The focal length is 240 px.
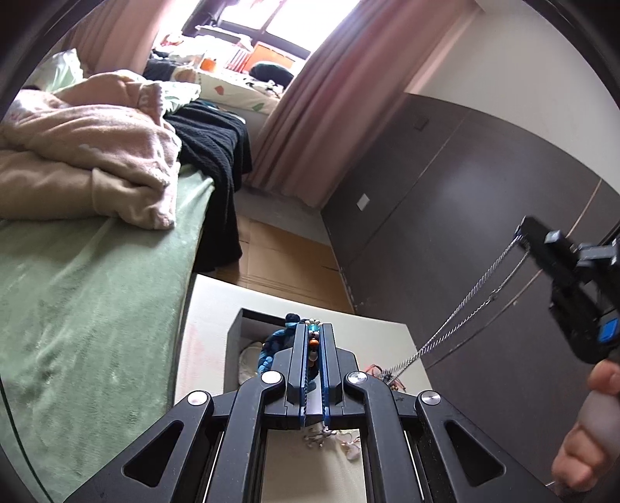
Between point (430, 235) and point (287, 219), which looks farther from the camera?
point (287, 219)

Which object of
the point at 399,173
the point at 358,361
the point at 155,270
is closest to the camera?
the point at 155,270

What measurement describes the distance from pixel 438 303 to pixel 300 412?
86.2cm

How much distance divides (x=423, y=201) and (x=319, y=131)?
816 mm

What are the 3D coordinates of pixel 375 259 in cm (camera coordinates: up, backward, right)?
(4.8, -115.9, 31.7)

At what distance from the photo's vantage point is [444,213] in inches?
33.61

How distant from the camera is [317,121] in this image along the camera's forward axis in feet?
4.253

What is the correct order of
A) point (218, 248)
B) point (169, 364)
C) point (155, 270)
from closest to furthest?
point (169, 364) → point (155, 270) → point (218, 248)

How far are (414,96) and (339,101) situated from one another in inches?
19.97

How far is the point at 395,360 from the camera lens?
402mm

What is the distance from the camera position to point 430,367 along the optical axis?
72.4cm

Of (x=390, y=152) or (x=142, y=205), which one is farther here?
(x=390, y=152)

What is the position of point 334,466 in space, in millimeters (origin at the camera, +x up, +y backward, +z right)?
(-233, -209, 27)

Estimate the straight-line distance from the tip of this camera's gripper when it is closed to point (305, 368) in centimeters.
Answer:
4.5

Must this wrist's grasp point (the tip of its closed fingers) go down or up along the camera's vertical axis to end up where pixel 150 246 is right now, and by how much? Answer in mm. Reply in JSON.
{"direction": "up", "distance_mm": 68}

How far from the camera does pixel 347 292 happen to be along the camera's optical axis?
1279mm

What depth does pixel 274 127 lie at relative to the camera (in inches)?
49.56

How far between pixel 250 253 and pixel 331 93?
1.090 m

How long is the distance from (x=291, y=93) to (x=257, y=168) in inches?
21.12

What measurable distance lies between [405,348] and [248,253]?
33.57 inches

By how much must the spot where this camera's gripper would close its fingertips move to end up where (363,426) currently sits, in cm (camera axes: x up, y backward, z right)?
(-1.6, 6.7, 1.7)

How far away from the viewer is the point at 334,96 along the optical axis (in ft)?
3.913

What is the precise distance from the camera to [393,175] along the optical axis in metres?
1.194

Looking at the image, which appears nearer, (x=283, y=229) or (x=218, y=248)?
(x=218, y=248)

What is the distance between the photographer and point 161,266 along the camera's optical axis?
0.955 feet

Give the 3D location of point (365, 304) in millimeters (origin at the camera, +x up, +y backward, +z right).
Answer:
(-174, -1139, 260)

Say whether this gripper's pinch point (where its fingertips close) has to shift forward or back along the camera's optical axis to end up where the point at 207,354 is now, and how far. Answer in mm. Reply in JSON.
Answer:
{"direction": "forward", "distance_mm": 111}
